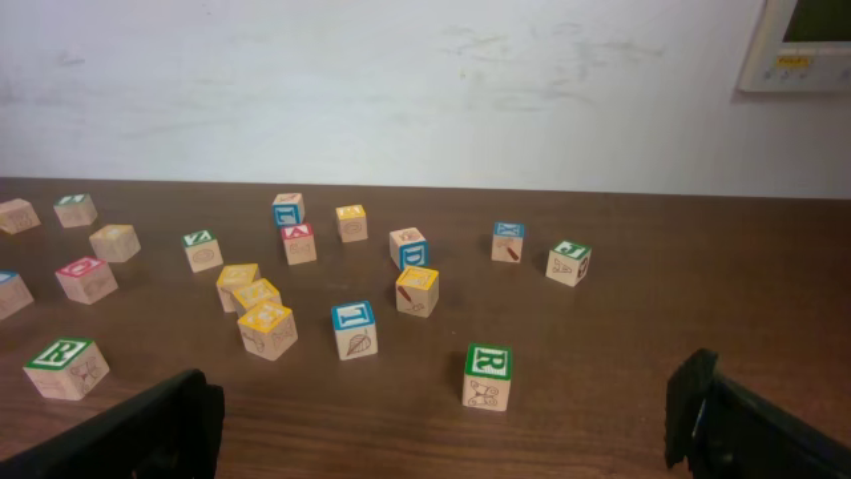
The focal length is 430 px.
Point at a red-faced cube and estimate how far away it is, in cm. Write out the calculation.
Position in the image: (87, 280)
Edges: (77, 260), (97, 300)
Apparent span = sqrt((97 - 77)^2 + (300 - 260)^2) = 45 px
Actual span: about 4.1 cm
Depth = focal length * actual span / apparent span = 430 * 4.1 / 45 = 39.2 cm
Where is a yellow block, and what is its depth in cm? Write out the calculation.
Position in the image: (418, 277)
Edges: (400, 274), (436, 280)
Apparent span = sqrt((436 - 400)^2 + (280 - 274)^2) = 36 px
Actual span: about 3.2 cm
Depth = focal length * actual span / apparent span = 430 * 3.2 / 36 = 38.2 cm
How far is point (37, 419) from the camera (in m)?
0.291
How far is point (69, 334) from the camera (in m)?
0.365
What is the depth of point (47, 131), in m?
0.653
